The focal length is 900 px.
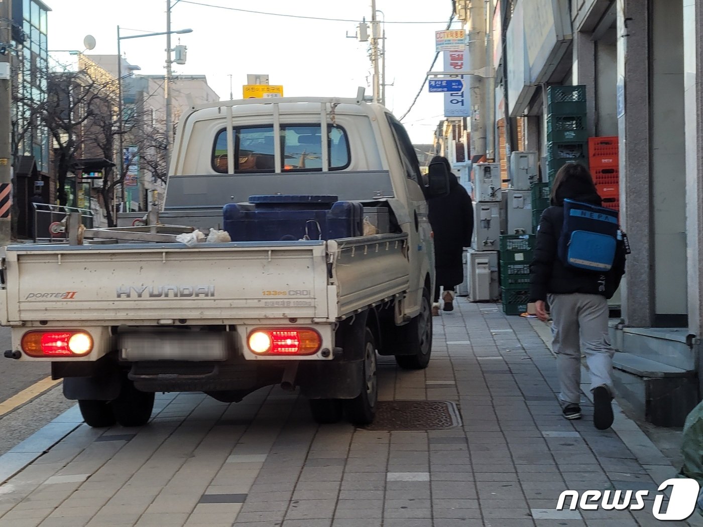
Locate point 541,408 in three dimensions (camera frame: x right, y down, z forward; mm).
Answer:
(1444, 1108, 6891)

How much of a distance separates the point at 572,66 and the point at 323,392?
9.26m

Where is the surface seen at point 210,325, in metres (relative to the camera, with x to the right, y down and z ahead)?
(-0.86, 0.38, 5.47)

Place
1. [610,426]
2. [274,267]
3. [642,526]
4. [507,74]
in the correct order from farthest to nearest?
1. [507,74]
2. [610,426]
3. [274,267]
4. [642,526]

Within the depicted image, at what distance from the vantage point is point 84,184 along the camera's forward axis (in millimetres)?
47125

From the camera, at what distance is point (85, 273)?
17.6ft

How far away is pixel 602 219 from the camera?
636cm

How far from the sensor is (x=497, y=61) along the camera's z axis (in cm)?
2478

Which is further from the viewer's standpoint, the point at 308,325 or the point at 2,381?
the point at 2,381

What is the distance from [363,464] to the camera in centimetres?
546

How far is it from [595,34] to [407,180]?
531 centimetres

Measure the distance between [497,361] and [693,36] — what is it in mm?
3757

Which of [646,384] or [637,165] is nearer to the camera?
[646,384]

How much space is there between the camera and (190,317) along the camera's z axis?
5273 mm

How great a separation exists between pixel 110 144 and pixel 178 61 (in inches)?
659

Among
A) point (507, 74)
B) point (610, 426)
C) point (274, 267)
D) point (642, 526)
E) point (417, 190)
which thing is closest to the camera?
point (642, 526)

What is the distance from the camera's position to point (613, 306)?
1065 centimetres

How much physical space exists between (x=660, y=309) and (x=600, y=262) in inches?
104

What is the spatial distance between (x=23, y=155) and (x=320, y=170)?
92.6ft

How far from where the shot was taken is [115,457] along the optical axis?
581 cm

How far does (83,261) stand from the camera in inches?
211

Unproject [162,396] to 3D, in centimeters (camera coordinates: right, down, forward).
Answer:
(-162, 114, 774)

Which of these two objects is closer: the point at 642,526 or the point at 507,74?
the point at 642,526
